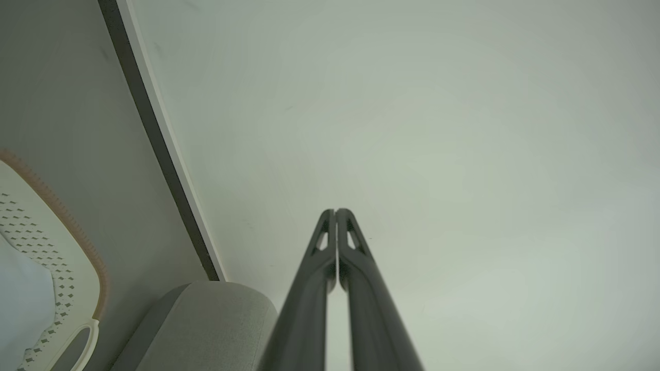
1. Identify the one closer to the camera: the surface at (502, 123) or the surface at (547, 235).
the surface at (502, 123)
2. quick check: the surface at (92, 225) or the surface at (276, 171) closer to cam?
the surface at (92, 225)
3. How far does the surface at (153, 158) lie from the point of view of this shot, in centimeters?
67.4 cm
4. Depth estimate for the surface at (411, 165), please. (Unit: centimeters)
66.8 cm
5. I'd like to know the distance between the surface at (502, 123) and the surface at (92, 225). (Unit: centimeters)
94.2 cm
